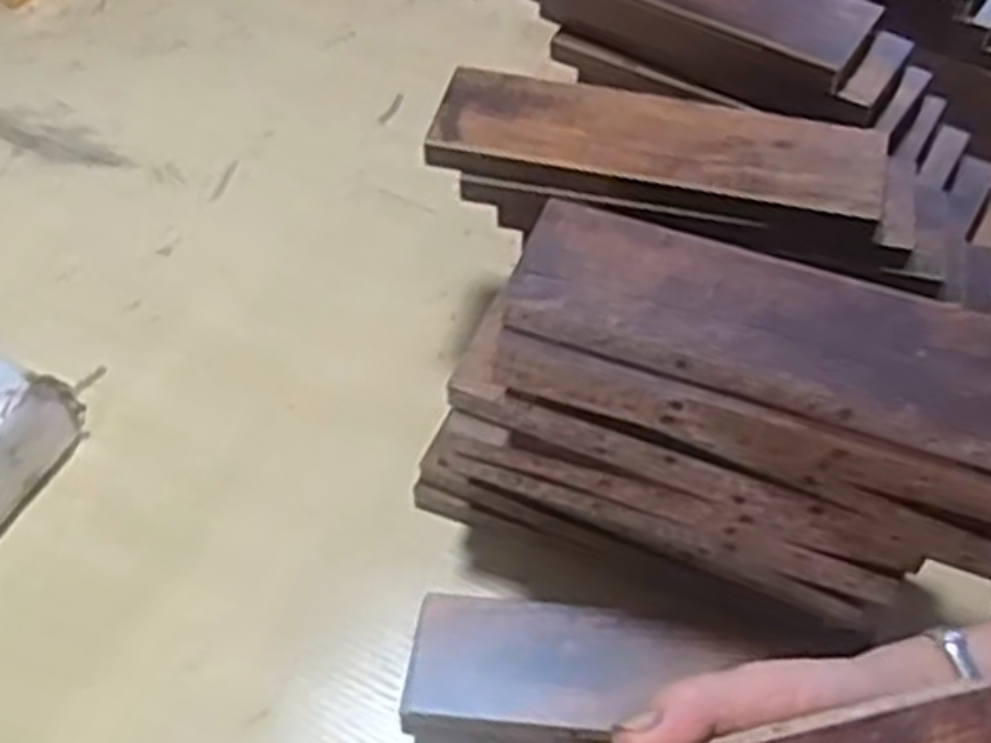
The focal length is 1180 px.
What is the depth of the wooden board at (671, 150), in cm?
57.0
